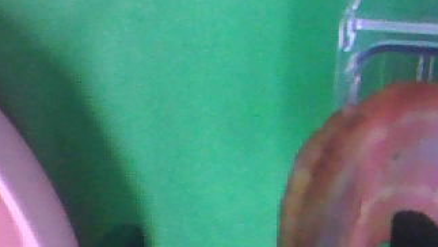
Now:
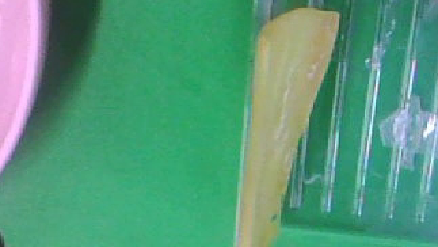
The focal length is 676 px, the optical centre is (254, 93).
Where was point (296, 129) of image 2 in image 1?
out of view
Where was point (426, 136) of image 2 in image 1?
out of view
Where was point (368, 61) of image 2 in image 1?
out of view
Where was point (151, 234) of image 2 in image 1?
out of view
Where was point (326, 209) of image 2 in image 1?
out of view
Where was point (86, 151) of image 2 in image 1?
out of view
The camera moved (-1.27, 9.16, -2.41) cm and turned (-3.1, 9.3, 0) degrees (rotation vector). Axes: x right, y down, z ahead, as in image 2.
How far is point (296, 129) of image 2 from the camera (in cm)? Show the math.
Match in image 1: out of view, so can't triangulate
Estimated depth ≈ 21.8 cm
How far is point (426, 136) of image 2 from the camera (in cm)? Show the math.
Match in image 1: out of view, so can't triangulate
Estimated depth ≈ 23.0 cm
